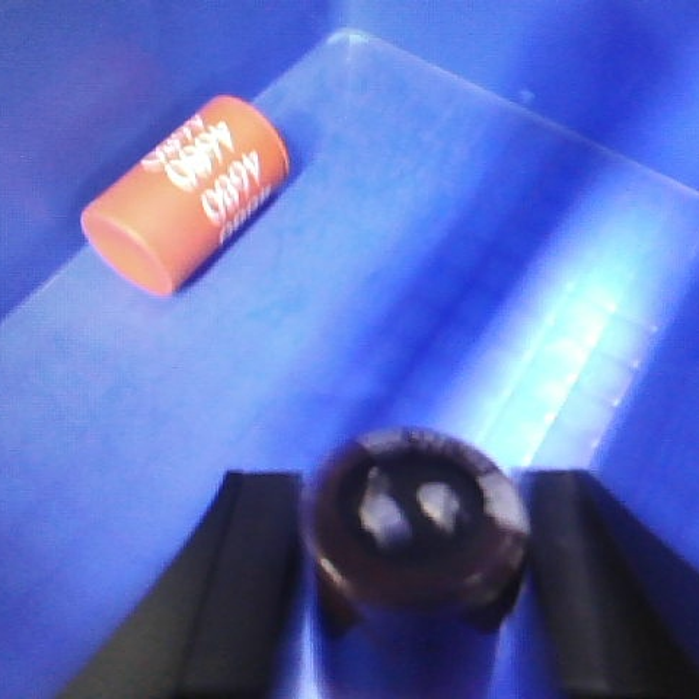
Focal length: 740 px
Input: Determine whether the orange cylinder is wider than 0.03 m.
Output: yes
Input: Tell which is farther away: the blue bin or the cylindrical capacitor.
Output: the blue bin
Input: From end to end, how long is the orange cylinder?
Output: 0.093 m
